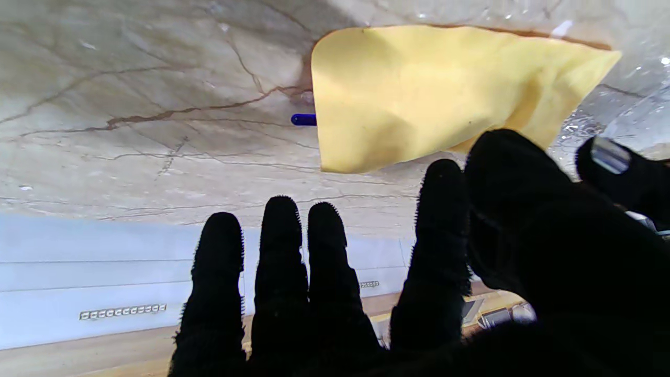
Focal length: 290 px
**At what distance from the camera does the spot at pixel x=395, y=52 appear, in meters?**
Somewhere near 0.117 meters.

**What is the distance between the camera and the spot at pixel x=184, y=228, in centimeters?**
36.4 centimeters.

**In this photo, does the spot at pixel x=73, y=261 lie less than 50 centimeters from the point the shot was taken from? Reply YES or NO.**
YES.

